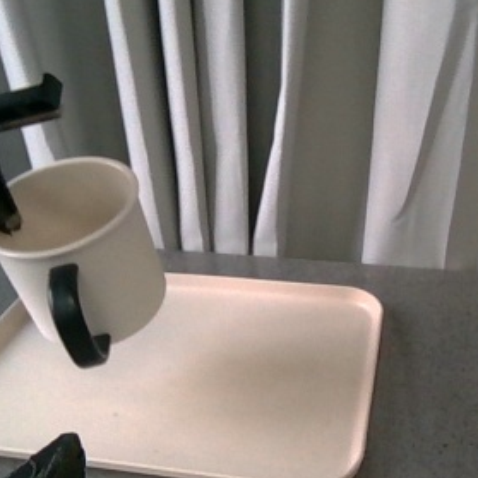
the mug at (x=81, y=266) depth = 38 centimetres
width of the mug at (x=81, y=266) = 8 centimetres
